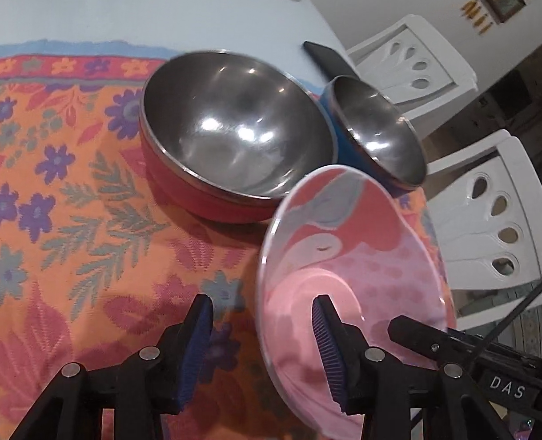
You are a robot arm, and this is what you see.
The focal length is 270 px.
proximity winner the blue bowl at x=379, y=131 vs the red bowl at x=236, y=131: red bowl
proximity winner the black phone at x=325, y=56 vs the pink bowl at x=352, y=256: pink bowl
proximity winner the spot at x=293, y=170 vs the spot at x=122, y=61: spot at x=293, y=170
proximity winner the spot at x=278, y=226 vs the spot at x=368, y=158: spot at x=278, y=226
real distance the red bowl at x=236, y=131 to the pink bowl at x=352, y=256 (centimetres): 12
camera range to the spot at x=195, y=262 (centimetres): 16
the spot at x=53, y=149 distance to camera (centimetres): 14
